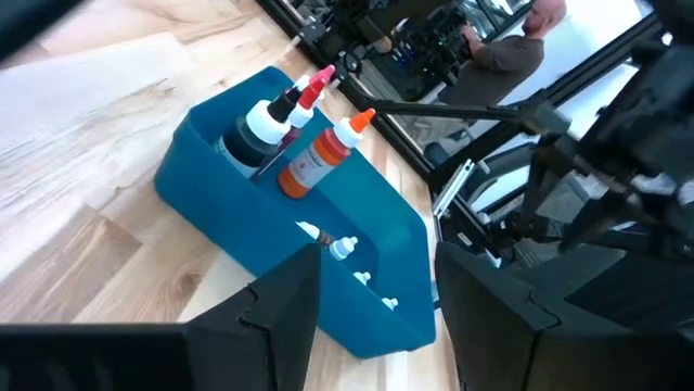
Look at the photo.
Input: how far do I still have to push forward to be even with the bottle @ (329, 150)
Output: About 23.3 cm
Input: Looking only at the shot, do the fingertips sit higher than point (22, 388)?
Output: Yes
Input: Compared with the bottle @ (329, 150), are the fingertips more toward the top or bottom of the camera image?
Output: Bottom
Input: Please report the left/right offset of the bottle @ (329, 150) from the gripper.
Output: Left 3.0 cm
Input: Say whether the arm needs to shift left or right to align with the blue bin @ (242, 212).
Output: Left
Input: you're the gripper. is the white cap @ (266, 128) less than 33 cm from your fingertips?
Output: Yes
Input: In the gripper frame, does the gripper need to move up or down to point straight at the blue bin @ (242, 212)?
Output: Down
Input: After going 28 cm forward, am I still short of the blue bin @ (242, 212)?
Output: No
